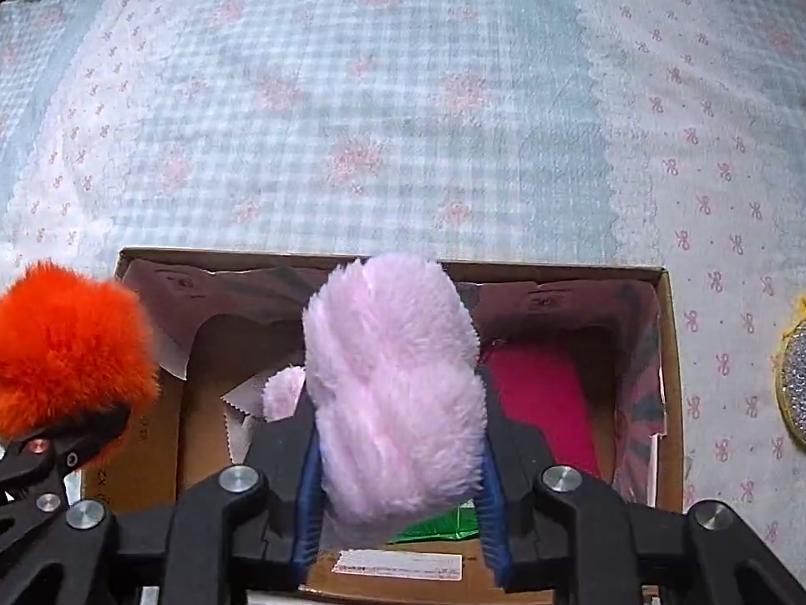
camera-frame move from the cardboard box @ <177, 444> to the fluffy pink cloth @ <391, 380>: 15.4 cm right, 11.3 cm up and 23.2 cm back
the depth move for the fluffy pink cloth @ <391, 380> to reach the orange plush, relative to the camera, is farther
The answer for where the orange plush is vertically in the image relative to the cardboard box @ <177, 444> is up.
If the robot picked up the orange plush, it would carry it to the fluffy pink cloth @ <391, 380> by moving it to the right in the frame.
